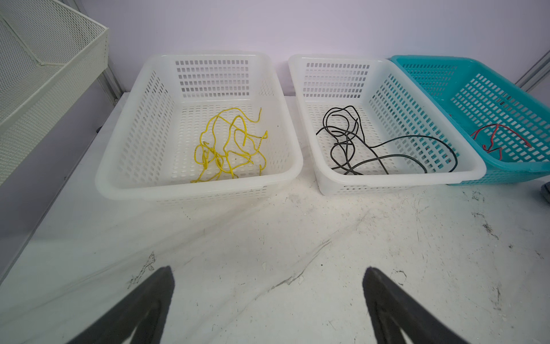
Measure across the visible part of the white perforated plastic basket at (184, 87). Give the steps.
Actual size ≈ 26.0 cm
Edge pixels: (113, 133), (291, 120)
Apparent size = √((291 - 113)² + (133 - 120)²) = 178 px
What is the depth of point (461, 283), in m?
0.291
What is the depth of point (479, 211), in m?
0.369
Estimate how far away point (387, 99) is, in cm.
46.9
